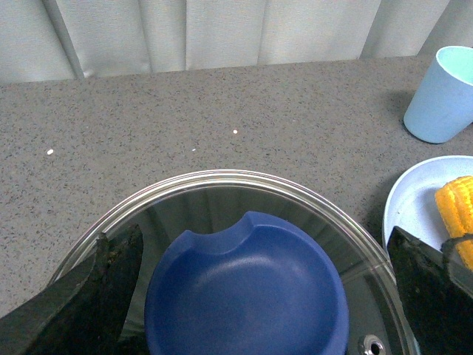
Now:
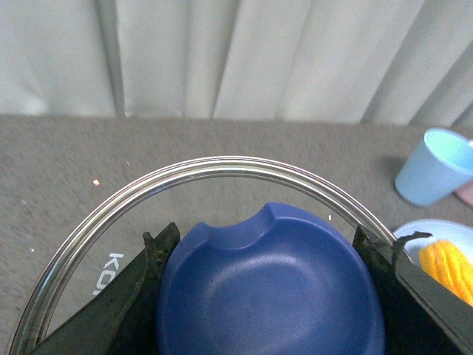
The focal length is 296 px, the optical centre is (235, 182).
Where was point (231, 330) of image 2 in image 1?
moved
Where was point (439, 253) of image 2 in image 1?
[461, 192]
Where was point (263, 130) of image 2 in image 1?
[245, 76]
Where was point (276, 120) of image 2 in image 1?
[260, 64]
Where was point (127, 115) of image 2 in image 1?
[86, 75]
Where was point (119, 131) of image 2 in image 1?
[77, 93]
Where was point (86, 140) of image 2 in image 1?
[38, 106]
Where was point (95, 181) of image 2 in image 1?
[49, 150]
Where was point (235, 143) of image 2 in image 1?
[212, 94]
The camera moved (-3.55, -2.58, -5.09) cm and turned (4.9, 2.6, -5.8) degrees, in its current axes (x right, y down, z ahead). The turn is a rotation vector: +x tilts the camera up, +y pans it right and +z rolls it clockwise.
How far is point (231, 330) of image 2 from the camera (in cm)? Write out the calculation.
Match in image 1: it moved, so can't triangulate
Estimated depth ≈ 8.0 cm
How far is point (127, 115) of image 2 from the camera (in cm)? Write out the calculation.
Match in image 1: (86, 75)
Lens distortion: small
Corrected for the turn = (86, 75) rotated by (-4.9, -2.6, 5.8) degrees = (84, 86)
Disparity in x = 84 - 127 = -43 px
Pixels from centre = 84 - 235 = -151 px
Depth = (focal length × move right - pixels from centre × move ahead) / disparity = (296 × (-3.55) - (-151) × (-5.09)) / (-43) = (-1050.8 - 768.59) / (-43) = -1819.39 / (-43) = 42.3 cm
